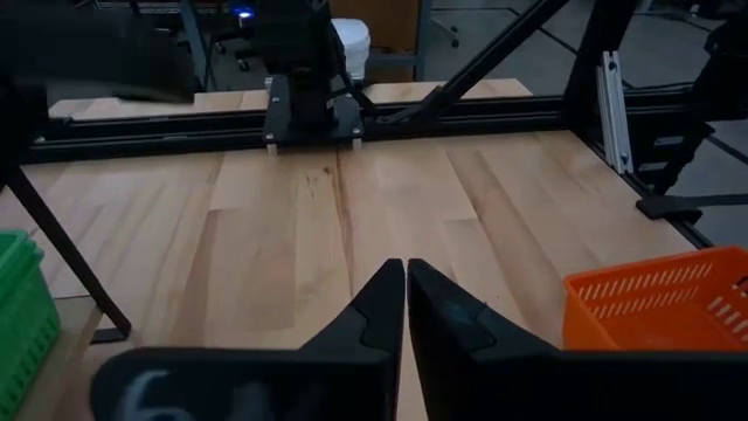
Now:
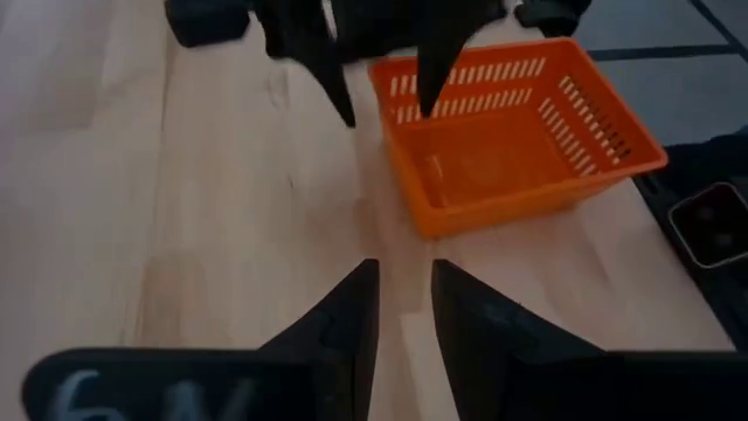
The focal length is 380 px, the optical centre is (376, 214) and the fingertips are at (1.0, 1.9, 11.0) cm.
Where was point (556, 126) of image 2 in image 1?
[732, 320]
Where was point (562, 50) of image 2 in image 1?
[730, 256]
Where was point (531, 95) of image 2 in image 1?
[697, 292]
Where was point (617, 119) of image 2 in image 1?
out of view
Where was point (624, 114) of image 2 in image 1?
out of view
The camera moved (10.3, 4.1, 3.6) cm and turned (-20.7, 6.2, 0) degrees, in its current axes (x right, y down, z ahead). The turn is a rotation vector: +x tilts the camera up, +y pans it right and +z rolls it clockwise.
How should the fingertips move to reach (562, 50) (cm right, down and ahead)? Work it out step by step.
Same point in image 1: (730, 256)
Lens distortion: small
Corrected for the turn = (730, 256) rotated by (20.7, -6.2, 0) degrees = (667, 119)
Parallax in x = 667 − 562 = 105 px
Pixels from centre = 667 − 376 = 291 px
Depth = (focal length × move right − pixels from centre × move ahead) / parallax = (380 × 10.3 − 291 × 3.6) / 105 = (3914 − 1047.6) / 105 = 2866.4 / 105 = 27.3 cm
Right of the camera ≈ 13.5 cm
Down from the camera ≈ -11.8 cm
Offset = (right, down, depth) − fingertips = (13.5, -11.8, 27.3) − (1.0, 1.9, 11.0) = (12.5, -13.7, 16.3) cm
Would the fingertips close on that exact spot? no
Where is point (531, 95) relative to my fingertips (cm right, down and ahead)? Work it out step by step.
Same point in image 1: (697, 292)
Lens distortion: small
Corrected for the turn = (697, 292) rotated by (20.7, -6.2, 0) degrees = (630, 152)
Parallax in x = 630 − 531 = 99 px
Pixels from centre = 630 − 376 = 254 px
Depth = (focal length × move right − pixels from centre × move ahead) / parallax = (380 × 10.3 − 254 × 3.6) / 99 = (3914 − 914.4) / 99 = 2999.6 / 99 = 30.3 cm
Right of the camera = (x − centre x) × depth / focal length = (531 − 376) × 30.3 / 380 = 12.4 cm
Down from the camera = (y − centre y) × depth / focal length = (95 − 214) × 30.3 / 380 = -9.5 cm
Offset = (right, down, depth) − fingertips = (12.4, -9.5, 30.3) − (1.0, 1.9, 11.0) = (11.4, -11.4, 19.3) cm
Would the fingertips close on that exact spot? no
